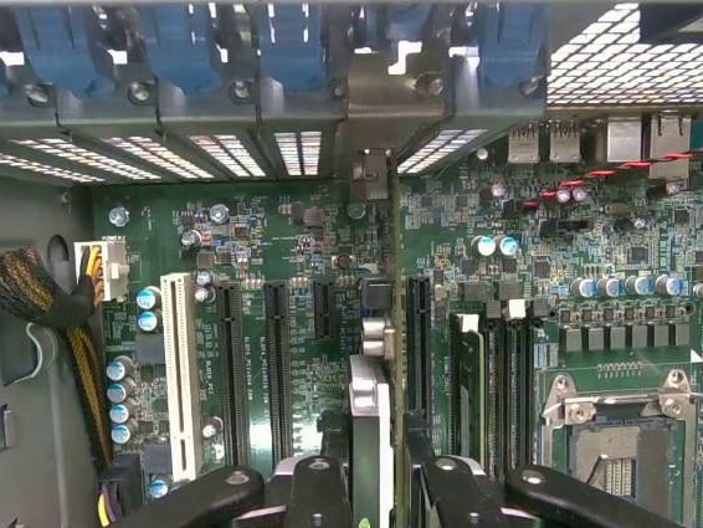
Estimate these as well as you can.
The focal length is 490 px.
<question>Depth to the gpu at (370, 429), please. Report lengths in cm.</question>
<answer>13.6 cm.</answer>
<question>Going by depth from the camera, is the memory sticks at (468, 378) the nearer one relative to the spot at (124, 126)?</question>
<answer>No.</answer>
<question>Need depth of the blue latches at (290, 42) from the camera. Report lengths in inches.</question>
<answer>3.5 in.</answer>
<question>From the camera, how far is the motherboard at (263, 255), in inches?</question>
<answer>8.4 in.</answer>
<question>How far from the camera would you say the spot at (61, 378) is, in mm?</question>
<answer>188 mm.</answer>
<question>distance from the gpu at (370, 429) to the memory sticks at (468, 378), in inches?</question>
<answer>3.2 in.</answer>
